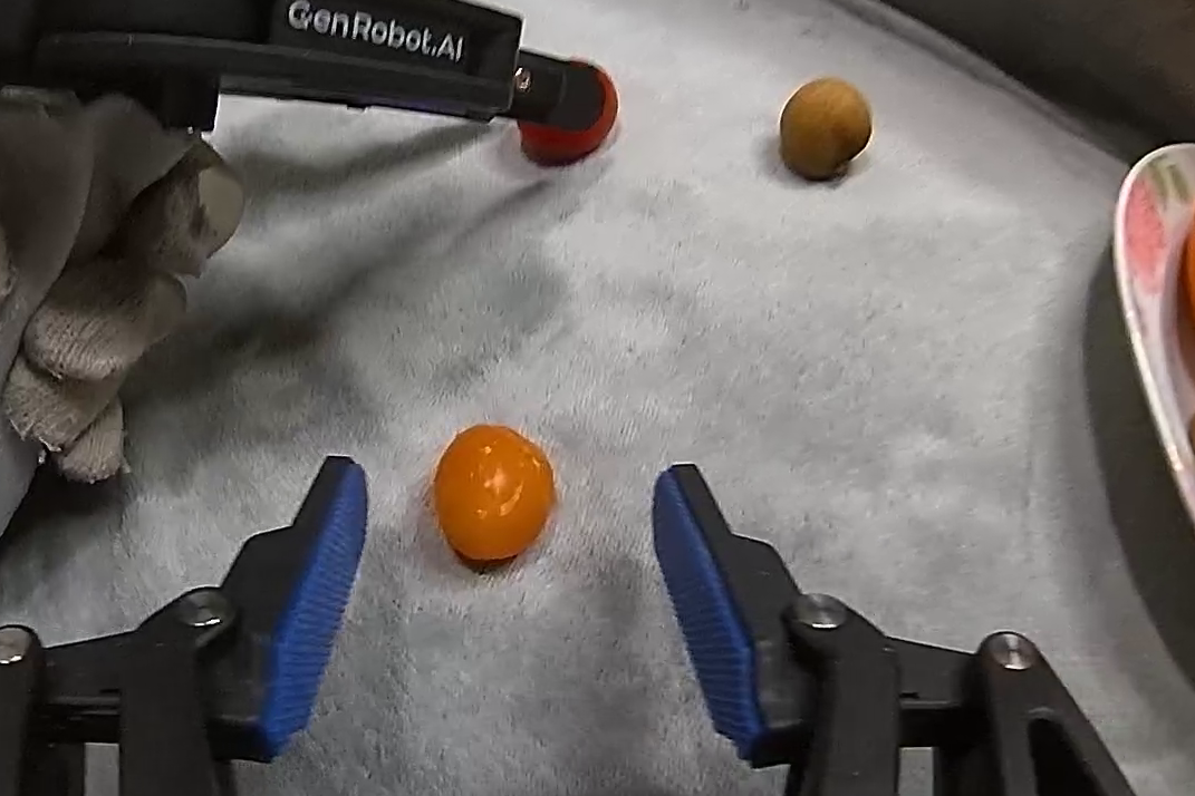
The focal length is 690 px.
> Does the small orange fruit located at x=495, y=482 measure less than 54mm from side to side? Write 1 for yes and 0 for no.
1
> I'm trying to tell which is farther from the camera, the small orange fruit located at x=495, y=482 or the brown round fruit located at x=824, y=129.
The brown round fruit
